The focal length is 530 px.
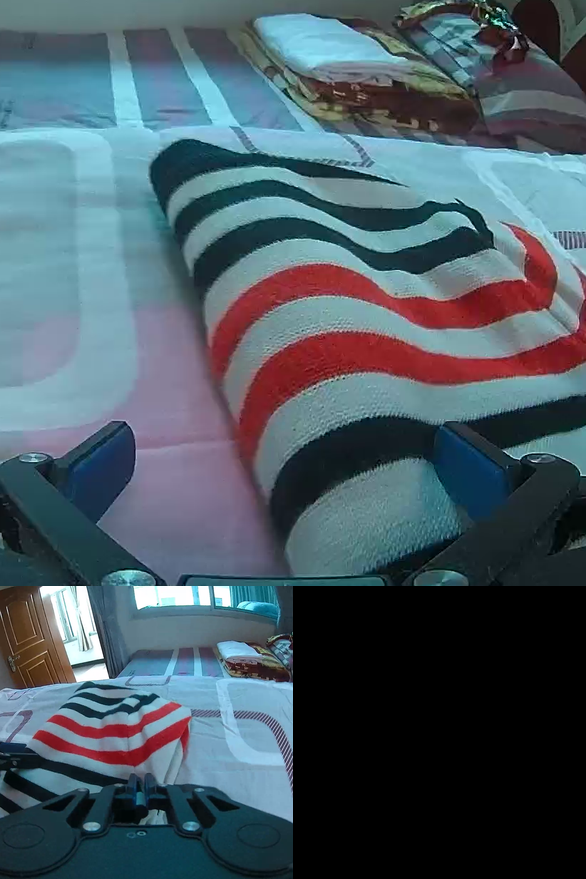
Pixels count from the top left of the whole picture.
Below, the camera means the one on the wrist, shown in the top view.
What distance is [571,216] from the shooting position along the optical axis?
42.7 cm

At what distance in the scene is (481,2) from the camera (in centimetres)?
165.0

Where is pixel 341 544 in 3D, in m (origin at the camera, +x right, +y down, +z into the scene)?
(0.012, 0.060, 0.116)

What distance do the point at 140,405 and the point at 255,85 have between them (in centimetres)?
127.8

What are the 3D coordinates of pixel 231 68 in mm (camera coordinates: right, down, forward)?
(-170, -635, 1403)

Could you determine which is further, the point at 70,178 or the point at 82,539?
the point at 70,178

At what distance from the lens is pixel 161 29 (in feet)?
5.181

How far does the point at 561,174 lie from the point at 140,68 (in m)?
1.138

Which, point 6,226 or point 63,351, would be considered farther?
point 6,226

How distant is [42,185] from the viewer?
29.0 centimetres

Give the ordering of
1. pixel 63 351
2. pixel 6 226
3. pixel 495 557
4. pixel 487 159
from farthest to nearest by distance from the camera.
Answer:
pixel 487 159, pixel 6 226, pixel 63 351, pixel 495 557

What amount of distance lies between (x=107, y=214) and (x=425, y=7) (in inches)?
70.67

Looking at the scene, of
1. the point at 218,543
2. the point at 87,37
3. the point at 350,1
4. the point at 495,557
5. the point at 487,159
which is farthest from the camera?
the point at 350,1

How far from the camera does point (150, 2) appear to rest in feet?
5.005

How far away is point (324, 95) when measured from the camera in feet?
3.969

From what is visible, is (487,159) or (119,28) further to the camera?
(119,28)

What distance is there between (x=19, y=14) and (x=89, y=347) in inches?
64.65

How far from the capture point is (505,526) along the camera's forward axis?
74 mm

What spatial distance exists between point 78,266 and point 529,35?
2242mm

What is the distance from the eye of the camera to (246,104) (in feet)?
3.949

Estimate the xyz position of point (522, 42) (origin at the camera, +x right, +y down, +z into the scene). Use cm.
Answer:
(74.8, -81.1, 147.0)

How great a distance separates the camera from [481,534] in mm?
72

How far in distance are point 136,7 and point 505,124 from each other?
1228 millimetres
